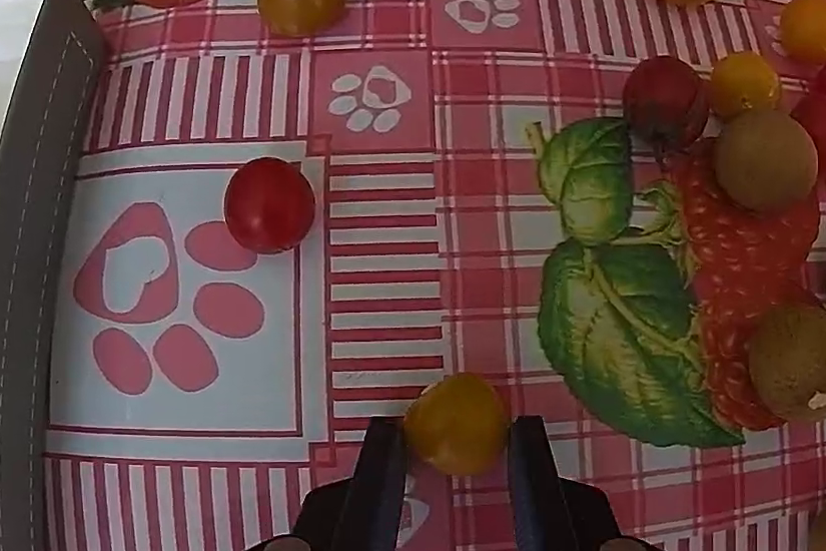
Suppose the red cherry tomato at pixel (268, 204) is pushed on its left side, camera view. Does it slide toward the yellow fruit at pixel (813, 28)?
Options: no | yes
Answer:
yes
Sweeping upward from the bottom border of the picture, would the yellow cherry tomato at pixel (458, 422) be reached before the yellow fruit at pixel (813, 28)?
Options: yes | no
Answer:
yes
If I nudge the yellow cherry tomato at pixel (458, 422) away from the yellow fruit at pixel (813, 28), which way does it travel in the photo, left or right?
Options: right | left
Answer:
left
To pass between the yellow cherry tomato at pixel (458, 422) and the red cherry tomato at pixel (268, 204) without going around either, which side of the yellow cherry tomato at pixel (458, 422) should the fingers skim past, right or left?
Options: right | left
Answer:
left
